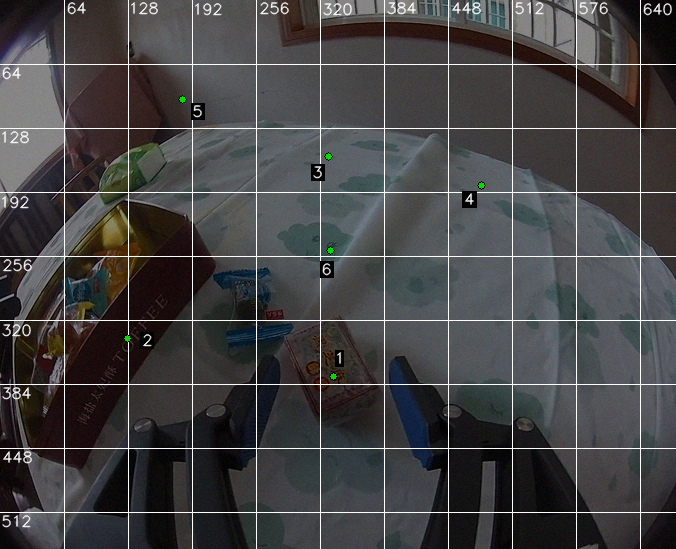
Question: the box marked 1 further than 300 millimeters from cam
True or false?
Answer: False.

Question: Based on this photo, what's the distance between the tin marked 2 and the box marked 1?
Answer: 142 millimeters.

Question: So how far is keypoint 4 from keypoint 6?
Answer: 204 millimeters.

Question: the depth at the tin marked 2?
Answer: 135 millimeters.

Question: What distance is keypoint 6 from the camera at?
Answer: 200 millimeters.

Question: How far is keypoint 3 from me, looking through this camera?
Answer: 309 millimeters.

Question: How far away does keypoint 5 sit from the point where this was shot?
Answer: 1296 millimeters.

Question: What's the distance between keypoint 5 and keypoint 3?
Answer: 1964 millimeters.

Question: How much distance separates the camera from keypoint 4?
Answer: 249 millimeters.

